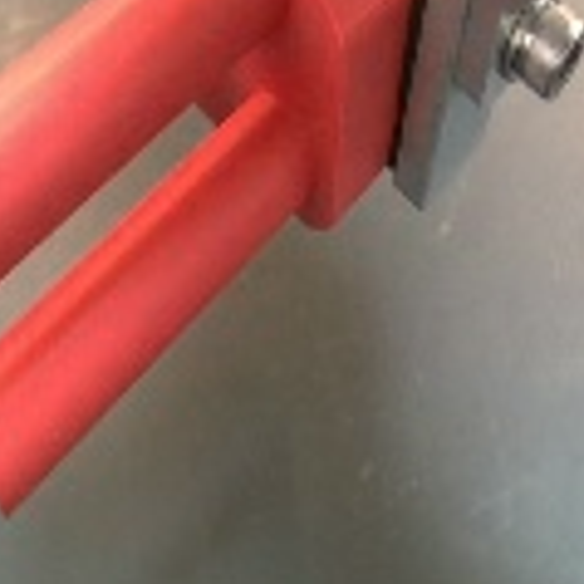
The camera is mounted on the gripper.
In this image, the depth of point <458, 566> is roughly 16.5 cm.
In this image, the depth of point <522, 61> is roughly 11.5 cm.
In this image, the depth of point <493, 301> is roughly 18.9 cm.
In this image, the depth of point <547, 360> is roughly 18.3 cm.
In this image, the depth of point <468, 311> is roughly 18.8 cm.
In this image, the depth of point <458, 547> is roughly 16.7 cm.
